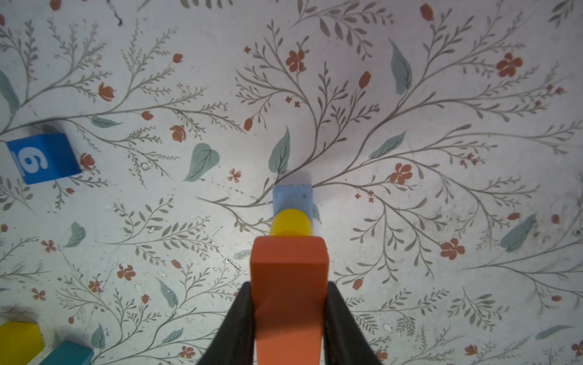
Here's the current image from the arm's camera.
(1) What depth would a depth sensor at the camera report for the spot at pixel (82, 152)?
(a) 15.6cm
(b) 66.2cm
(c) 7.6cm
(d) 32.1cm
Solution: (a)
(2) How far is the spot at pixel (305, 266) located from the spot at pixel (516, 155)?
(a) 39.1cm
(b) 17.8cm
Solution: (b)
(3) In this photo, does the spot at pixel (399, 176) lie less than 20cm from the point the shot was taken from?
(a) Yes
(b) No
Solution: (a)
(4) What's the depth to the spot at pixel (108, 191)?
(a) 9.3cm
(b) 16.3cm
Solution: (b)
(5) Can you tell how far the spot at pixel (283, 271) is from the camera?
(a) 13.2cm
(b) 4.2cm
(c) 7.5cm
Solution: (c)
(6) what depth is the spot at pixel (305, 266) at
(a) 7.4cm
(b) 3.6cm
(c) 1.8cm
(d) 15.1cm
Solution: (a)
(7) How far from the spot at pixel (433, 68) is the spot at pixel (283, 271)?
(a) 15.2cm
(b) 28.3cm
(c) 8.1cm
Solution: (a)
